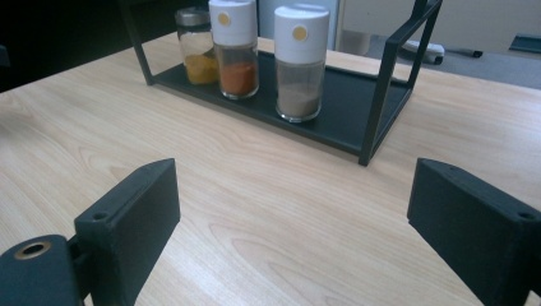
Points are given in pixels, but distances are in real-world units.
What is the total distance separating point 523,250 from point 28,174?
43.7 cm

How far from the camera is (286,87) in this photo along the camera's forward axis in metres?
0.340

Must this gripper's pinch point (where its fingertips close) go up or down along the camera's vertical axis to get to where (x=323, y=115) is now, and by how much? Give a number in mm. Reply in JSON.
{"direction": "up", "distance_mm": 59}

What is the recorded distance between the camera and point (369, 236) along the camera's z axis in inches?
9.79

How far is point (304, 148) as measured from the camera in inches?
13.75

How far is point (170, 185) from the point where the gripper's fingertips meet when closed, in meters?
0.047

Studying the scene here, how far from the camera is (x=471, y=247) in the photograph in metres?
0.074

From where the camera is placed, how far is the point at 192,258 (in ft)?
0.780

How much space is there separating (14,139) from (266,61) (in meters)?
0.416

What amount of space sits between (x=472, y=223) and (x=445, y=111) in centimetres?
40.2

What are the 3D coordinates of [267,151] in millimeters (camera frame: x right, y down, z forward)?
(-4, -3, 348)

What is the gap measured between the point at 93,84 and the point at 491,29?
1.689m

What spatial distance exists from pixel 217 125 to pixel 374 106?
8.54 inches

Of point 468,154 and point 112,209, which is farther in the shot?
point 468,154

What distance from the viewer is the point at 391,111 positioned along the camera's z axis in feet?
1.270

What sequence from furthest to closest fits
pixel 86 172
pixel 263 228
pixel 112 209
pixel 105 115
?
pixel 105 115
pixel 86 172
pixel 263 228
pixel 112 209

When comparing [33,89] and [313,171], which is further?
[33,89]

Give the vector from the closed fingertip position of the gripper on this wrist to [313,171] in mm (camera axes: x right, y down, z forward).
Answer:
(40, 14, 205)

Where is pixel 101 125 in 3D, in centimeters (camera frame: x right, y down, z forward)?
(-24.9, -4.1, 40.7)

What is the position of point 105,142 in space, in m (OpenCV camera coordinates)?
(-0.223, -0.015, 0.374)

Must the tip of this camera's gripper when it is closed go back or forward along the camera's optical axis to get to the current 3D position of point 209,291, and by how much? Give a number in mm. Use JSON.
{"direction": "forward", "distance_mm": 103}

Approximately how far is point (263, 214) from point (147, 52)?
1.824ft

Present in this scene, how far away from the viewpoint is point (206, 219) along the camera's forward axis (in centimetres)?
26.9

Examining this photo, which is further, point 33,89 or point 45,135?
point 33,89

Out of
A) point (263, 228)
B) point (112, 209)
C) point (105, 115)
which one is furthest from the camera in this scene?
point (105, 115)

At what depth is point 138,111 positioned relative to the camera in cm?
43.4

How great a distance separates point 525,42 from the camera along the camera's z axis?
1.270m
